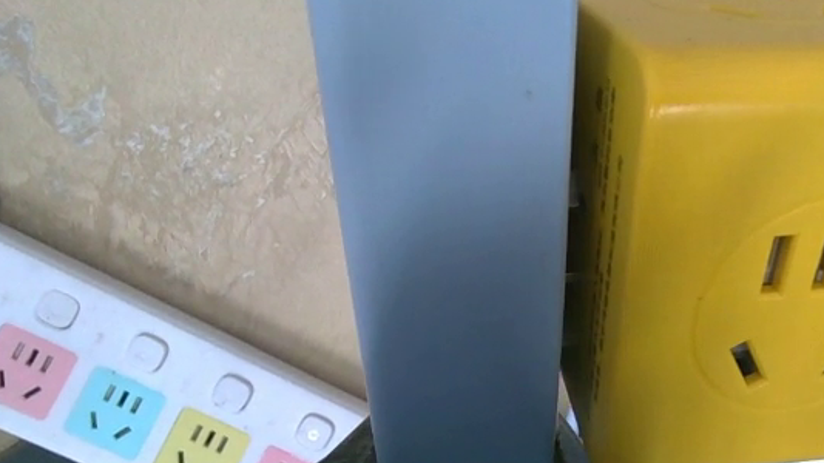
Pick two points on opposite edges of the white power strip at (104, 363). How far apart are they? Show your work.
Physical size ≈ 8.0 cm
Endpoints: (65, 455), (136, 292)
Size in the image = √((136 - 65)² + (455 - 292)²) = 178 px
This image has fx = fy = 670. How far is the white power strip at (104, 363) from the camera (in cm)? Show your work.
Distance from the camera = focal length · physical size / size in the image = 670 · 8.0 / 178 = 30.1 cm
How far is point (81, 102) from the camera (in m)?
0.28
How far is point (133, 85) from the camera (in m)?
0.28
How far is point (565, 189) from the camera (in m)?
0.07
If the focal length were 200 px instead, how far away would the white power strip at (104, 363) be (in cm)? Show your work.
Distance from the camera = focal length · physical size / size in the image = 200 · 8.0 / 178 = 9.0 cm
